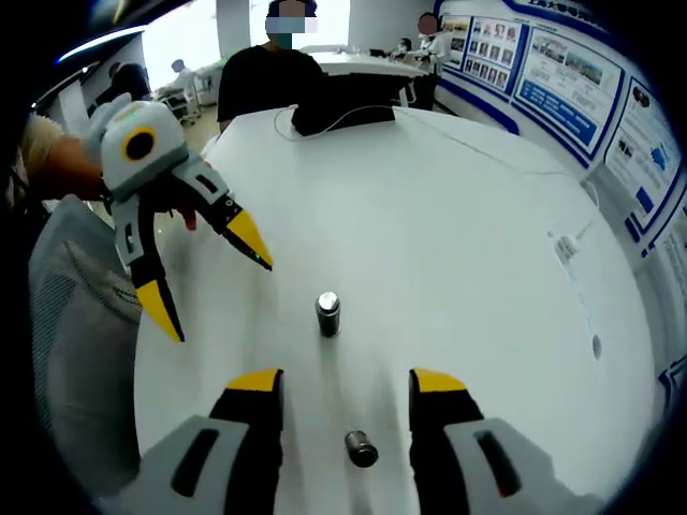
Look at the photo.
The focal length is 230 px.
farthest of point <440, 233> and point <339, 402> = Point <440, 233>
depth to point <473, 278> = 21.7 centimetres
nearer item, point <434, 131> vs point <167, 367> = Point <167, 367>
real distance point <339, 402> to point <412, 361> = 6.8 centimetres
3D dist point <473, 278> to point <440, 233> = 6.6 centimetres
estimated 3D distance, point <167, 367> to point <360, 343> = 18.5 centimetres
